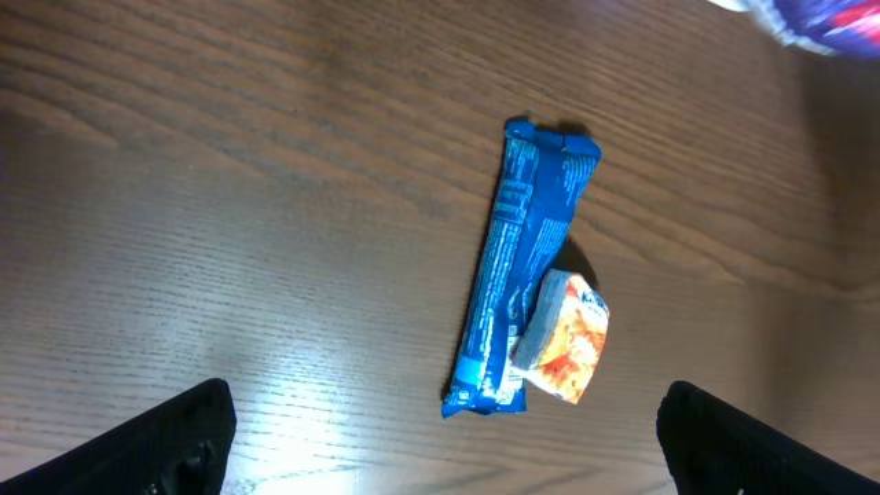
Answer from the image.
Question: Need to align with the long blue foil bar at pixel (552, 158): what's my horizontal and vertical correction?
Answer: Jog 66 mm to the right and 2 mm up.

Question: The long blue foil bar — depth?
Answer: I'd estimate 271 mm.

